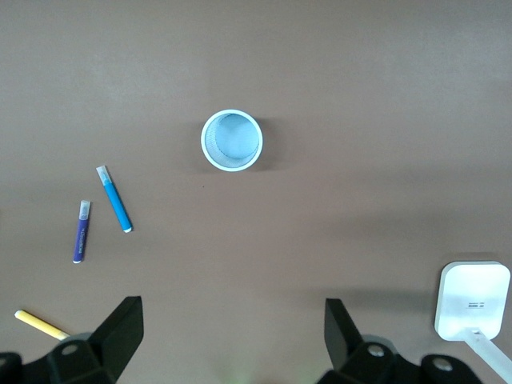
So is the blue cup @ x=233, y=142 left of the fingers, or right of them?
Left.

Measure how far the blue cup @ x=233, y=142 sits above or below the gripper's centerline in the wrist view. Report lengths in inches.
4.1 in up.

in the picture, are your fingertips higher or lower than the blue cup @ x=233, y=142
Lower.

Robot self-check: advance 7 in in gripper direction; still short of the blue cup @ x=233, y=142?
Yep.

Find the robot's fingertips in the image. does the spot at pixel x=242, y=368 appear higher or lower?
Lower.

